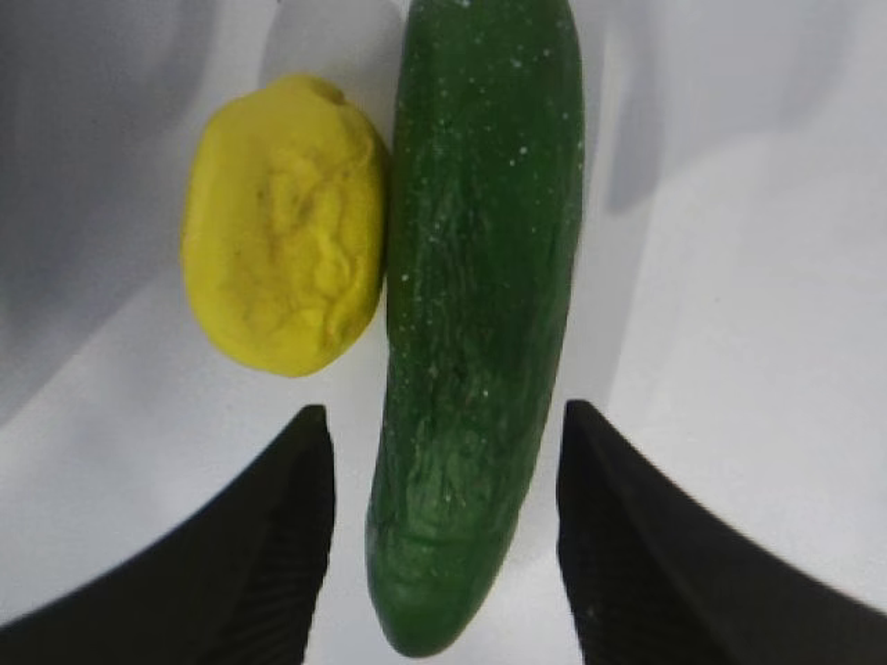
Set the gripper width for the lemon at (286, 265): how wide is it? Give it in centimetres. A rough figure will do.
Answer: roughly 4 centimetres
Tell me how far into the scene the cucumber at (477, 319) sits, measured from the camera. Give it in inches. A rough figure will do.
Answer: The depth is 6 inches.
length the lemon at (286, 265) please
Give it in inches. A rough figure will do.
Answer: Probably 3 inches.
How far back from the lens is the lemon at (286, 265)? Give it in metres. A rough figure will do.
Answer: Its depth is about 0.14 metres.
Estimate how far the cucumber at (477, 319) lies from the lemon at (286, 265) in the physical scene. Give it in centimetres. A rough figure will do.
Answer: It's about 4 centimetres.
